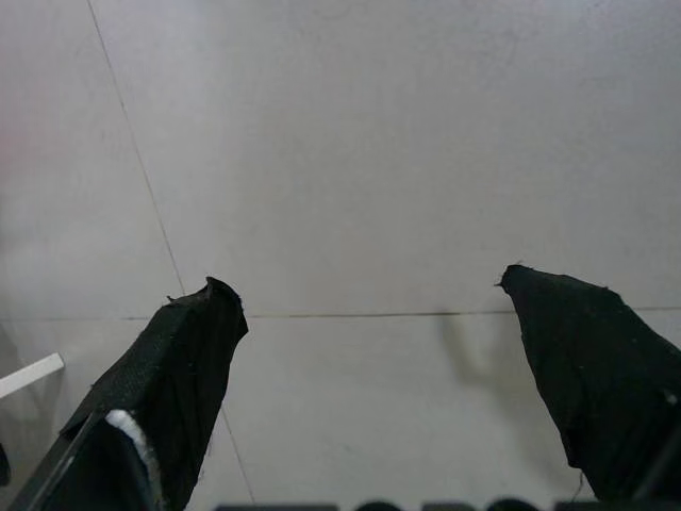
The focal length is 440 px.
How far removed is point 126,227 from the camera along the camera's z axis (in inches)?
22.35

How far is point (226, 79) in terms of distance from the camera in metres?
0.43

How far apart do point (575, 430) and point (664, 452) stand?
16mm

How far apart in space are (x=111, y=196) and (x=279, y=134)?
28.7 centimetres

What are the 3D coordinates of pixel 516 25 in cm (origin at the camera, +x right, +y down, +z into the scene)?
(12.4, -16.6, 30.6)

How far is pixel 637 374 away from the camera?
0.209 feet

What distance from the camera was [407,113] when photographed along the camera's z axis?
35.8cm

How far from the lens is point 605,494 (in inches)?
2.75

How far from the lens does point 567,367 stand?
0.257 feet

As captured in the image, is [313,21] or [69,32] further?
[69,32]

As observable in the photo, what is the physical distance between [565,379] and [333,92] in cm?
35.0

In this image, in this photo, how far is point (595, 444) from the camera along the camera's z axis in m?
0.07

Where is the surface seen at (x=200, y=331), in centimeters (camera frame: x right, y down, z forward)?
(-2.7, 1.4, 8.0)

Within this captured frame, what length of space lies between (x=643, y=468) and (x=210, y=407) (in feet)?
0.24

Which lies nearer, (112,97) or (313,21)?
(313,21)

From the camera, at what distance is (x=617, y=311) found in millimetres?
75

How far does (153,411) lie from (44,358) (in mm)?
946

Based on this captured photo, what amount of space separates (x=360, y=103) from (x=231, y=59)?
0.489 ft

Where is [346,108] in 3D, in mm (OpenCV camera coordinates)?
(2, -130, 380)

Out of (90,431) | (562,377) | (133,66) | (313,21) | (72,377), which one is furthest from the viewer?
(72,377)

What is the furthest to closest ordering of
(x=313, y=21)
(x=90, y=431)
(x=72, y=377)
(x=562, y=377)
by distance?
(x=72, y=377) > (x=313, y=21) > (x=562, y=377) > (x=90, y=431)

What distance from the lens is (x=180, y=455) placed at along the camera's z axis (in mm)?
70

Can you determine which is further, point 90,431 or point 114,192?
point 114,192
